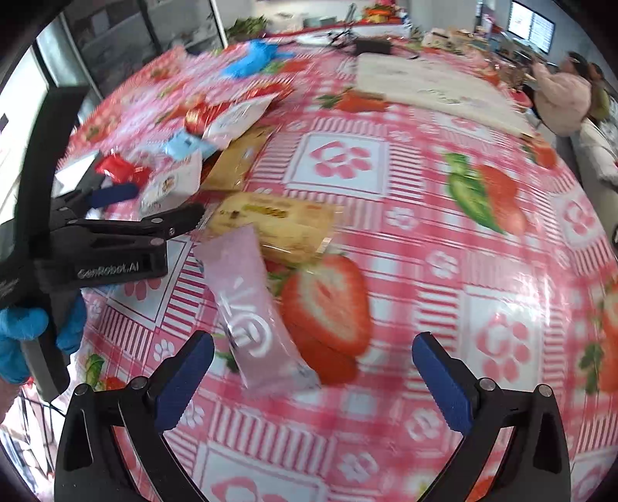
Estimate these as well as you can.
[request] Need depth of pixel (148,368) from the camera. In cm, please.
[reply] 11.6cm.
[request] Do you think pixel (131,119) or pixel (372,279) is closer to the camera?
[reply] Pixel (372,279).
[request] What's the distance from my viewpoint to pixel (344,187), in cm?
[reply] 15.7cm.
[request] Length of the straight line joining pixel (180,383) and pixel (344,187), in cm?
[reply] 14.8cm.
[request] does pixel (401,187) exceed 30cm in distance from the camera
Return a boolean.
[reply] False
[request] I'd like to know which is nearer the camera: pixel (165,341) or pixel (180,383).
[reply] Pixel (180,383).
